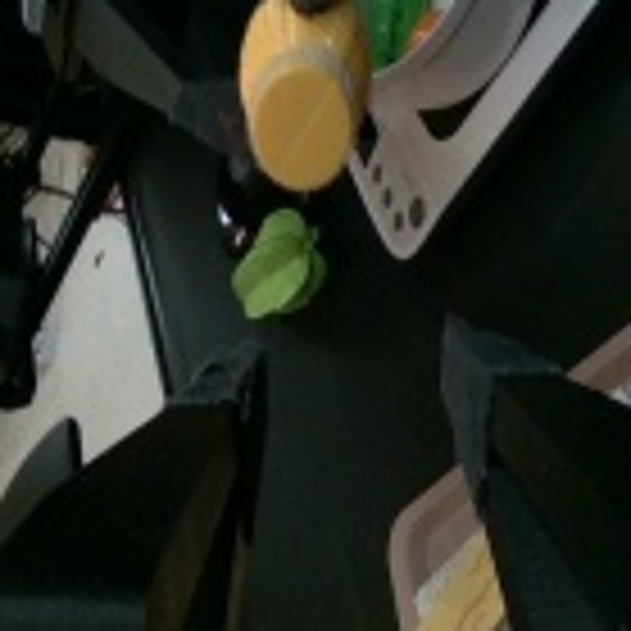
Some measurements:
(1) How far into the scene is the spot at pixel (292, 242), counting from the camera?
Solution: 45.4 centimeters
(2) Who's farther from the camera here, the spot at pixel (515, 102) or the spot at pixel (606, 501)?
Solution: the spot at pixel (515, 102)
(3) Is the spot at pixel (15, 333) more remote from the camera than the spot at pixel (115, 397)? Return a boolean.
Solution: false
(4) which one is more distant the spot at pixel (397, 52) or the spot at pixel (156, 220)
Solution: the spot at pixel (156, 220)
